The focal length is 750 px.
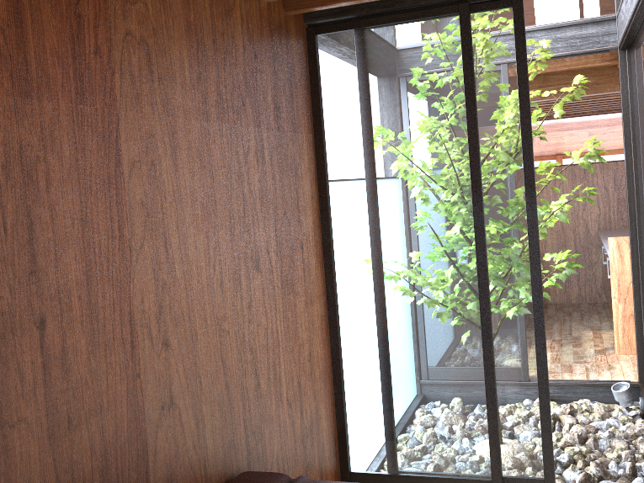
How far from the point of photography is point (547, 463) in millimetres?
3436

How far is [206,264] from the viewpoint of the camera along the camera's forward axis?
2457mm

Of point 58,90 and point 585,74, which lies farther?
point 585,74

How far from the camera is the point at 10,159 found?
5.25ft

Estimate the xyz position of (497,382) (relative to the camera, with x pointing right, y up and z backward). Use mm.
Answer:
(807, -647, -3489)

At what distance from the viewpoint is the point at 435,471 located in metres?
3.57

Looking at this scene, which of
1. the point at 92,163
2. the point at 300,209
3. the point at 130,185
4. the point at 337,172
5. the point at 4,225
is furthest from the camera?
the point at 337,172

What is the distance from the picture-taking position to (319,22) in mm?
3543

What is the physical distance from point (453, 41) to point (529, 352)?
144cm

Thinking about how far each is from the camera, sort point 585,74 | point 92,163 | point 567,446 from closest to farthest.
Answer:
point 92,163
point 567,446
point 585,74

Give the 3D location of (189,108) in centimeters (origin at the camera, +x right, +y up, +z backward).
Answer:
(-43, 43, -240)

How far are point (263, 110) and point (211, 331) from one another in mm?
993

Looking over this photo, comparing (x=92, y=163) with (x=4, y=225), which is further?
(x=92, y=163)

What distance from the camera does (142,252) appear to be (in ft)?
6.85

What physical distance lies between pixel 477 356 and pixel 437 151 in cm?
96

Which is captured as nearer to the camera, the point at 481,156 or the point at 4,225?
the point at 4,225

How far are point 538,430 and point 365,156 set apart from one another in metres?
1.48

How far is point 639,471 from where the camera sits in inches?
162

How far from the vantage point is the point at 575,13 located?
5.12 m

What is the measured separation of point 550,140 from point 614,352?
3.09 m

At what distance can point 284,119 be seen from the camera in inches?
126

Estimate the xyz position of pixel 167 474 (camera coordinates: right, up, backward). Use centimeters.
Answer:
(-45, -67, -217)

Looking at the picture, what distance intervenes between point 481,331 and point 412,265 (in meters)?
0.43
